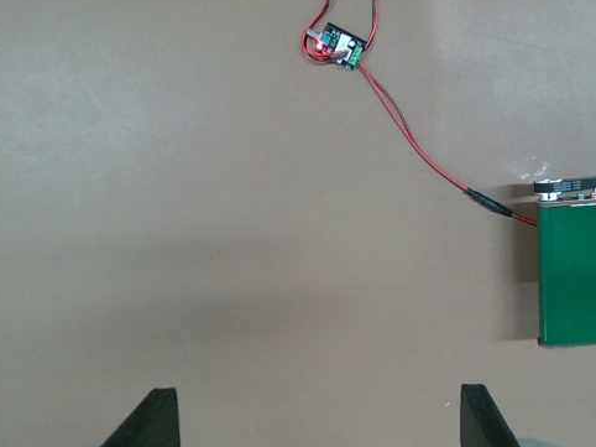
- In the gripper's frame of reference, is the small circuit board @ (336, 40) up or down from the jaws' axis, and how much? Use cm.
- The gripper should go 22.3 cm up.
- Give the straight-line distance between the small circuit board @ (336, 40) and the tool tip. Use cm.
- My estimate: 44.5 cm.
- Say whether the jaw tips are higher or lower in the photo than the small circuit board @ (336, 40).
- In the photo, the jaw tips appear lower than the small circuit board @ (336, 40).
